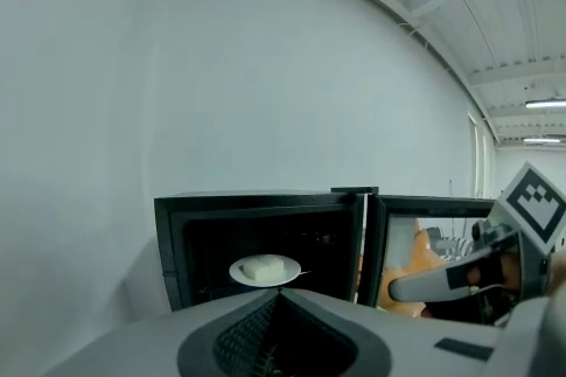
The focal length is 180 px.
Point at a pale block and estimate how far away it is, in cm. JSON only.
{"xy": [268, 269], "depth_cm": 34.5}
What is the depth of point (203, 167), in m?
0.64
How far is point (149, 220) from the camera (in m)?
0.57
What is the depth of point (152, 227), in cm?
58.0
